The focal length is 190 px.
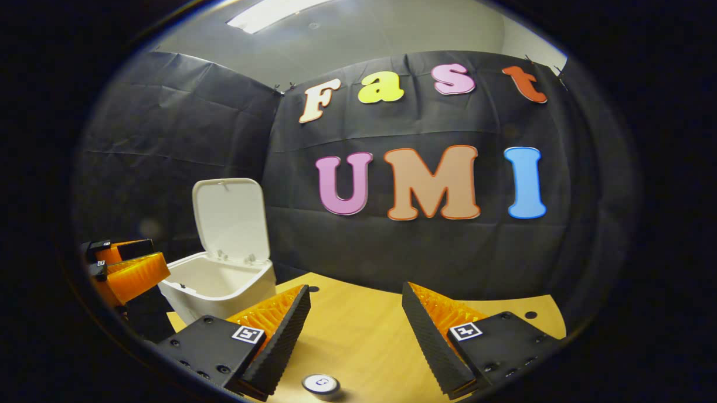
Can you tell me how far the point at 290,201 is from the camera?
1.054m

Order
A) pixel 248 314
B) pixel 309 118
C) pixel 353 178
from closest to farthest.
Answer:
pixel 248 314
pixel 353 178
pixel 309 118

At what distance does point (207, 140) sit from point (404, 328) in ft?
4.501

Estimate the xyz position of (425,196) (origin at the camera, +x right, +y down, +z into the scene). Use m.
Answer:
(0.255, -0.026, 0.701)

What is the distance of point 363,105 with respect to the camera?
0.914m

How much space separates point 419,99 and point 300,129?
74.2cm

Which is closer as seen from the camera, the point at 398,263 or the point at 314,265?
the point at 398,263

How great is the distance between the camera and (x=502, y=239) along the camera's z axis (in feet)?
1.761

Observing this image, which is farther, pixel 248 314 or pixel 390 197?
pixel 390 197

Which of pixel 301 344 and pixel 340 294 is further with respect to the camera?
pixel 340 294

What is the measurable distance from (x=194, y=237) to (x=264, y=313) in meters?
1.075

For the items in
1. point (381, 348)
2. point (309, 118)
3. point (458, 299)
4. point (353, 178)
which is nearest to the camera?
point (381, 348)

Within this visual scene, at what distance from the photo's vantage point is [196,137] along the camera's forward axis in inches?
30.56

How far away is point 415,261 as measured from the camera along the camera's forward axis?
2.266 ft

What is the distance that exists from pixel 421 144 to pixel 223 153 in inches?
43.15

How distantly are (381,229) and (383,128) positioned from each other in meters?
0.514

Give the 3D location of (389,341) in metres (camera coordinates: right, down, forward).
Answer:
(0.085, 0.396, 0.358)

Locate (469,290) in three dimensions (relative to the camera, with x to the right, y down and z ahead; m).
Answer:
(0.431, 0.370, 0.570)

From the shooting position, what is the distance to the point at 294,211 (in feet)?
3.368

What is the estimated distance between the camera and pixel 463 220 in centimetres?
62.2

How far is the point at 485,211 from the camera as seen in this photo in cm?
58.5

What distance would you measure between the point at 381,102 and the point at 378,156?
0.346 metres

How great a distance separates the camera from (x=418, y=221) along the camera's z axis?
0.706 meters
